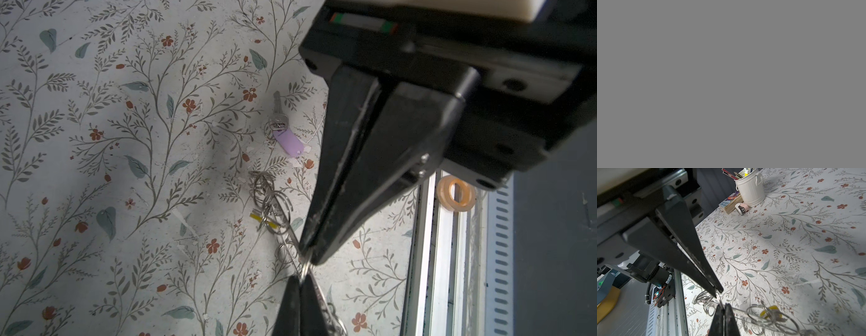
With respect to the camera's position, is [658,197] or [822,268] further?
[822,268]

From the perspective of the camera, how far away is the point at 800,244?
266 mm

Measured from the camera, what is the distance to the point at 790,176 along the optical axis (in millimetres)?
456

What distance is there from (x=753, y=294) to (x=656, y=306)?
0.348 metres

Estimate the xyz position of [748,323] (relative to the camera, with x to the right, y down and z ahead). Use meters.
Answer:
(0.032, 0.130, 0.221)

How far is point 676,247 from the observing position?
0.248 ft

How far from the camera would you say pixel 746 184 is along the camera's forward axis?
397mm

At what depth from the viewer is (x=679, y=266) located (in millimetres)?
78

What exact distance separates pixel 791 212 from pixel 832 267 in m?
0.188

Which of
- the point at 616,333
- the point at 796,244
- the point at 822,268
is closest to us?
the point at 822,268

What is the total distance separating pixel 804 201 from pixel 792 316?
30.8 centimetres

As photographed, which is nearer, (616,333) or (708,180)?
(616,333)

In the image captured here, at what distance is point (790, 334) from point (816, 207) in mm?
298

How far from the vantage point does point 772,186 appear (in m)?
0.480

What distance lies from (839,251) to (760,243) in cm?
16.0

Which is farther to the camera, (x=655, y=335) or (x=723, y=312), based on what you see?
(x=655, y=335)

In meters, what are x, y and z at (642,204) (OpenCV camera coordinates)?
(-0.058, -0.029, 0.066)

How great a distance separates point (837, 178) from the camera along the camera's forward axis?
13.04 inches

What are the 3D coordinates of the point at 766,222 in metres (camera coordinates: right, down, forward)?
(0.113, -0.092, 0.365)

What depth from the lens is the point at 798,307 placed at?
7.92 inches

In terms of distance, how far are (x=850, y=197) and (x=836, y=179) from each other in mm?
100

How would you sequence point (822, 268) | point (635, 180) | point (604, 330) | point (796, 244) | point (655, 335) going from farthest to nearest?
point (604, 330), point (655, 335), point (796, 244), point (822, 268), point (635, 180)

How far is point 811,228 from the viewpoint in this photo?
0.278 meters
